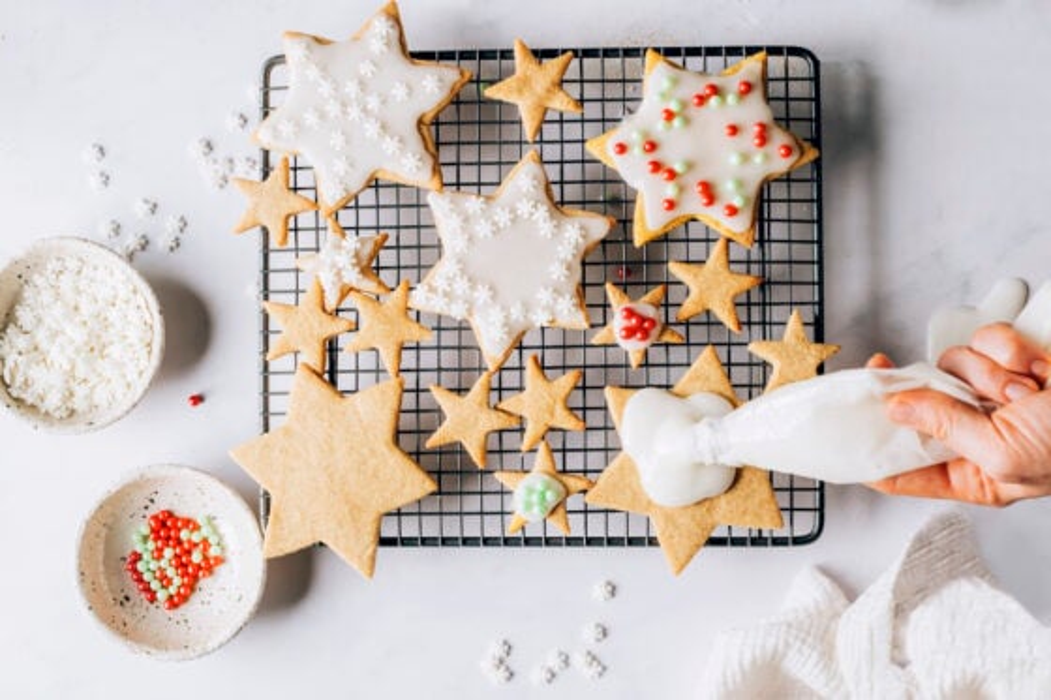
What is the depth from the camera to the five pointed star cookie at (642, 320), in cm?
69.2
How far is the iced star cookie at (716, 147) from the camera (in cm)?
68.8
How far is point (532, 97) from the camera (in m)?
0.69
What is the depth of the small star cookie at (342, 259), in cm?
69.7
